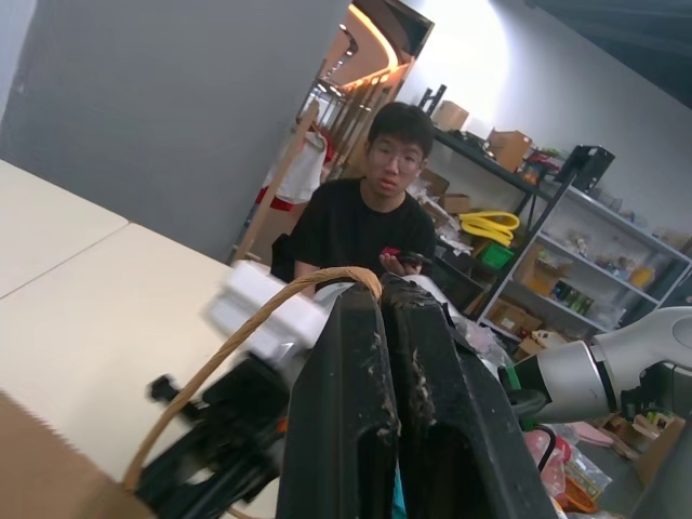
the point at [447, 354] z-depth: 7 cm.
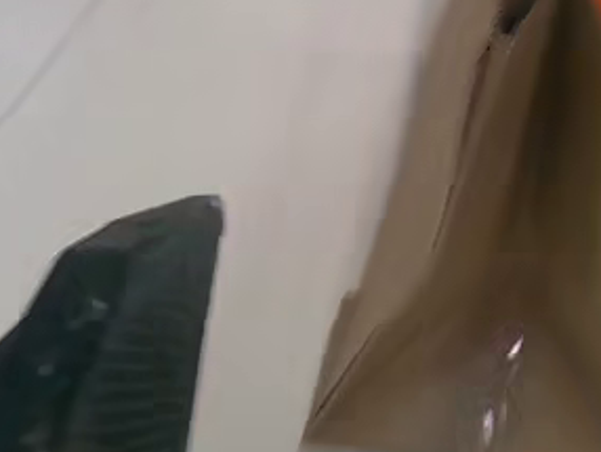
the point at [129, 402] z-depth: 7 cm.
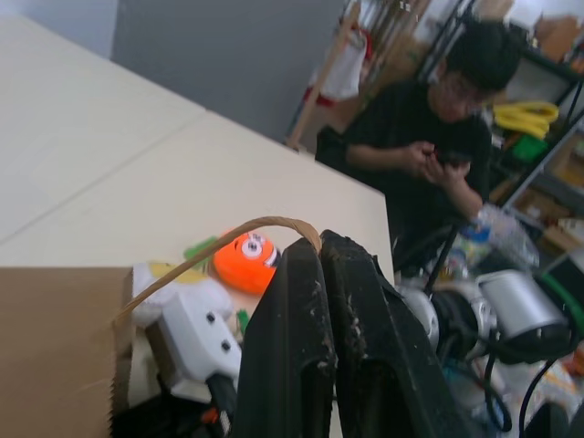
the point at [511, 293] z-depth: 33 cm.
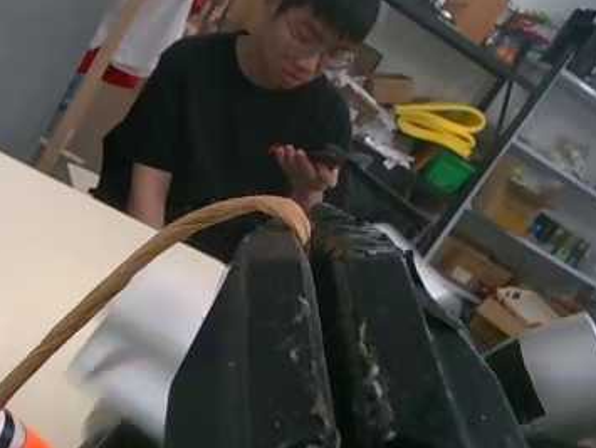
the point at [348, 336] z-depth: 7 cm.
